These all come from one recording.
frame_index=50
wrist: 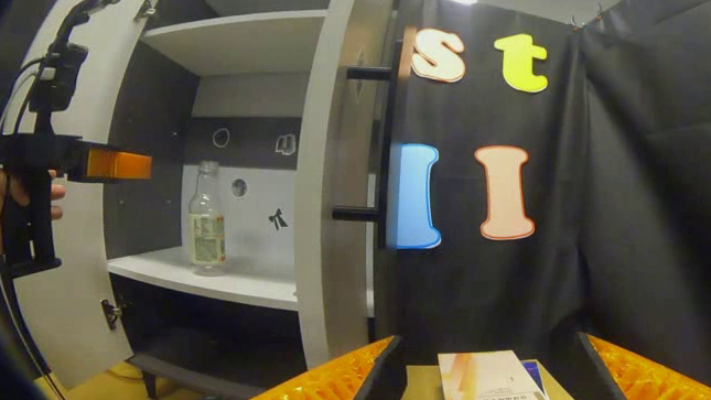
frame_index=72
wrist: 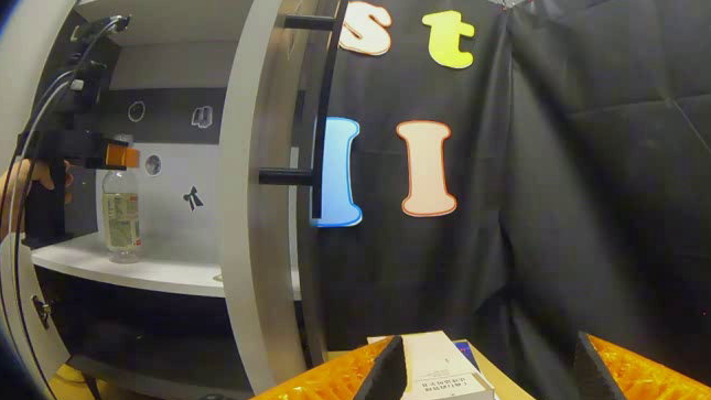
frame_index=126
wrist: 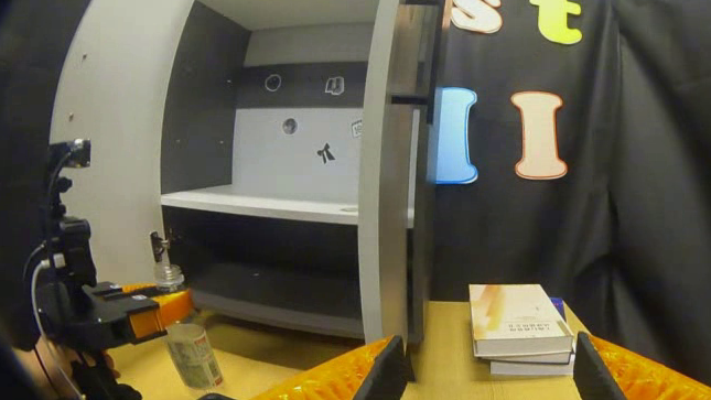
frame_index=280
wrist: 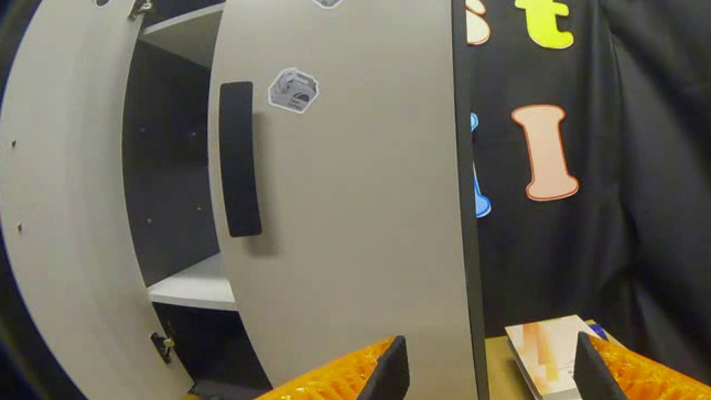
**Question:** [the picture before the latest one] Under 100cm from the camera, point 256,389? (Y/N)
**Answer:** Y

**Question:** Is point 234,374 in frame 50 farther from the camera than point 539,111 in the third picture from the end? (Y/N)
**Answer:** N

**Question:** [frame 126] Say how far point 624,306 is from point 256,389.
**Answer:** 104.0cm

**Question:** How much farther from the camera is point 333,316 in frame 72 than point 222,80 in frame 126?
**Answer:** 14.4cm

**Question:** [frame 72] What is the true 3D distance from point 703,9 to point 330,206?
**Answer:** 105.9cm

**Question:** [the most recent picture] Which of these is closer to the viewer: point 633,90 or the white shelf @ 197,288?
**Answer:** The white shelf @ 197,288

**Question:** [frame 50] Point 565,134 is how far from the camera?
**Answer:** 95.6cm

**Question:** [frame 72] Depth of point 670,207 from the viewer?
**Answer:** 51.8cm

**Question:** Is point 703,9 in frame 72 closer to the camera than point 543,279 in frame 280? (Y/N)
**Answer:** Y

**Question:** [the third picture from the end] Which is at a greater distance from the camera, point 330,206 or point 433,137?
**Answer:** Point 433,137

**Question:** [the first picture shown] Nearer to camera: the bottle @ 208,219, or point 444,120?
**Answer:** The bottle @ 208,219

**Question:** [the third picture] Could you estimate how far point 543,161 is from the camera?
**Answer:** 94.0cm

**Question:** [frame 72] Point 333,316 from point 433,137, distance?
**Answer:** 65.5cm

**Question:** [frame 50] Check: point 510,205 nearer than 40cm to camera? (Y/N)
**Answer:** N

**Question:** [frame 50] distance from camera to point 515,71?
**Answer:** 100.1cm

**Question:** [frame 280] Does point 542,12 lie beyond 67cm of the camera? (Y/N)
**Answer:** Y

